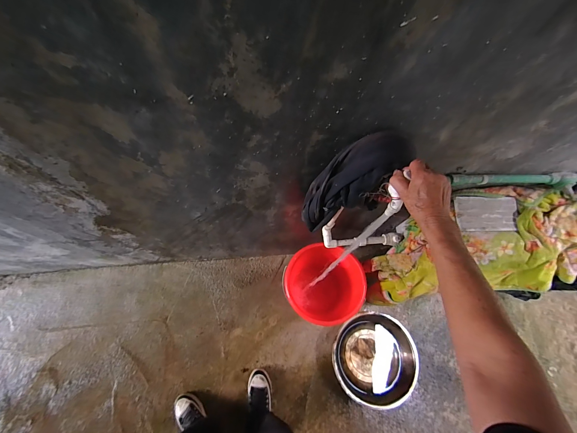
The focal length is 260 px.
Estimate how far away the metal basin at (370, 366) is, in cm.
110.2
